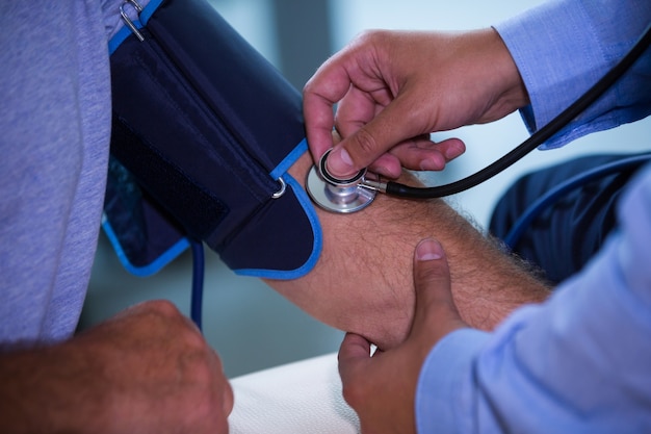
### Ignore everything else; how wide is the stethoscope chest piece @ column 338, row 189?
roughly 4.4 cm

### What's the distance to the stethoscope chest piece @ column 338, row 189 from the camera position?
roughly 69.0 cm

